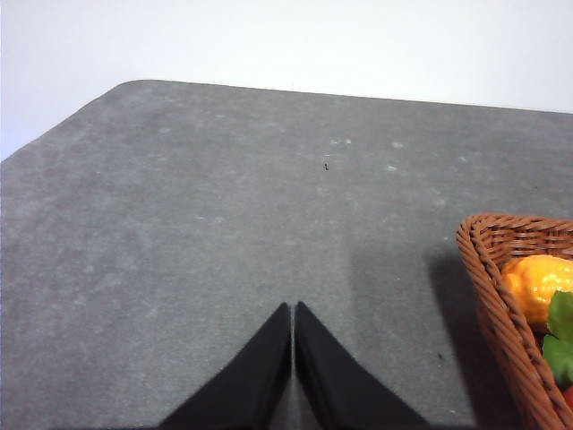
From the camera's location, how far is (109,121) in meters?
0.554

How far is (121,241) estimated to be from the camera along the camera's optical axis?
33.9cm

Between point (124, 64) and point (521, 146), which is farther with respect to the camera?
point (124, 64)

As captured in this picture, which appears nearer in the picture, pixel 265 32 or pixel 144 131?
pixel 144 131

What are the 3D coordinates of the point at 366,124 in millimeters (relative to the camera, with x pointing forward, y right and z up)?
(614, 104, 137)

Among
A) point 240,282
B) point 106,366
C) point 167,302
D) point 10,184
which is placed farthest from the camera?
point 10,184

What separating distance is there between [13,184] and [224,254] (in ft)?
0.772

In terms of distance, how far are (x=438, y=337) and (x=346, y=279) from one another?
78 mm

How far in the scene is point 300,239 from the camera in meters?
0.360

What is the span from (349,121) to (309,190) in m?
0.227

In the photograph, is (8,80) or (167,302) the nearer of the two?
(167,302)

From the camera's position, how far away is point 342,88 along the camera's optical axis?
0.721 metres

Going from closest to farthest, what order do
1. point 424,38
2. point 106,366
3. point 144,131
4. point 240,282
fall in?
point 106,366, point 240,282, point 144,131, point 424,38

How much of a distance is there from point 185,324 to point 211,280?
44mm

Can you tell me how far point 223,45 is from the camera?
69.0cm

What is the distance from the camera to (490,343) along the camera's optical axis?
0.838ft

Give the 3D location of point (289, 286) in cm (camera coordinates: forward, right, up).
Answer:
(31.0, -0.6, -5.5)

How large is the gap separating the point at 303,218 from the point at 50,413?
24.3cm

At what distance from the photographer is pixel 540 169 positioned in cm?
51.7

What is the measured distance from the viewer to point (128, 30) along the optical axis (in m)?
0.685

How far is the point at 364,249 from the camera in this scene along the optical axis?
35.5 cm

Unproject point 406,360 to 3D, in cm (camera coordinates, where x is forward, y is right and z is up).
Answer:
(26.0, 6.9, -9.3)

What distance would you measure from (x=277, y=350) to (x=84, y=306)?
9.16 inches
